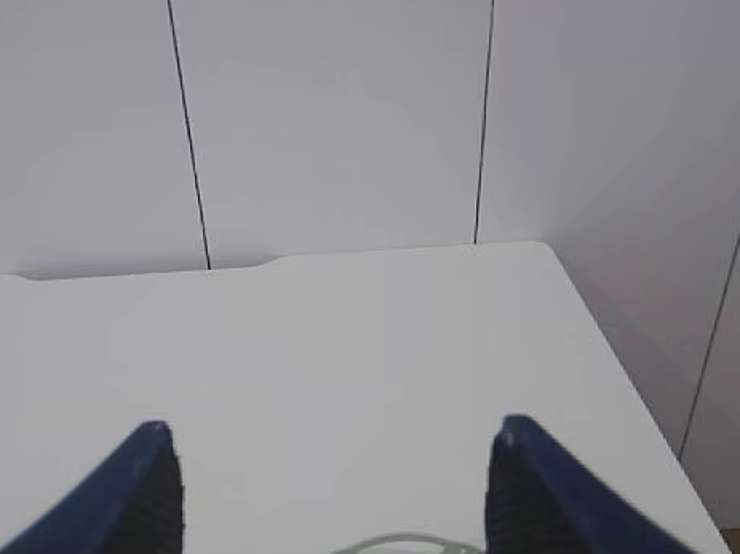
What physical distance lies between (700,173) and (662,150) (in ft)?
0.235

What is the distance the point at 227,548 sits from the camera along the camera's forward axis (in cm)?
72.8

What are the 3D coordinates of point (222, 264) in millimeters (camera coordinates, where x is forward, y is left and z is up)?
(1136, 215, 19)

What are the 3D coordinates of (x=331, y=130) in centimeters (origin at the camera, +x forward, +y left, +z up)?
(102.6, 5.0, 19.3)

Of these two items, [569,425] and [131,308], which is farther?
[131,308]

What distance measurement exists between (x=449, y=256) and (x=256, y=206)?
288 mm

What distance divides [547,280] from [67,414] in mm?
639

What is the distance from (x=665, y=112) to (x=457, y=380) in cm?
46.2

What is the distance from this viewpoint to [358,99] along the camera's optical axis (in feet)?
3.292

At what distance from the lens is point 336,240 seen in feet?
3.702

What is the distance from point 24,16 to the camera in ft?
3.004

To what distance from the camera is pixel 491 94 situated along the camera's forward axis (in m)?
1.017

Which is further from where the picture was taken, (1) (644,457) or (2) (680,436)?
(2) (680,436)

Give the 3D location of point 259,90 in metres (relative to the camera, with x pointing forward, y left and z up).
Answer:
(0.986, 0.139, 0.236)

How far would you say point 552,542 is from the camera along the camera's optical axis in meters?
0.093

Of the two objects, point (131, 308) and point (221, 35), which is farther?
point (131, 308)

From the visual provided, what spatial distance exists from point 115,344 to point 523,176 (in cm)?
59.0

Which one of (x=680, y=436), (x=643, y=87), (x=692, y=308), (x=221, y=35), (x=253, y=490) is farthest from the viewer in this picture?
(x=680, y=436)

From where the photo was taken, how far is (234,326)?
1.018 meters

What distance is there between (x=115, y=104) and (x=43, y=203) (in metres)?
0.187

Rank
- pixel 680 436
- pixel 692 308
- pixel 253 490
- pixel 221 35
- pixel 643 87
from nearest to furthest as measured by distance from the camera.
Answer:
pixel 253 490 → pixel 221 35 → pixel 643 87 → pixel 692 308 → pixel 680 436

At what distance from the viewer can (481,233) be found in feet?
3.751

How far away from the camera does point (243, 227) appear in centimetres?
110.2
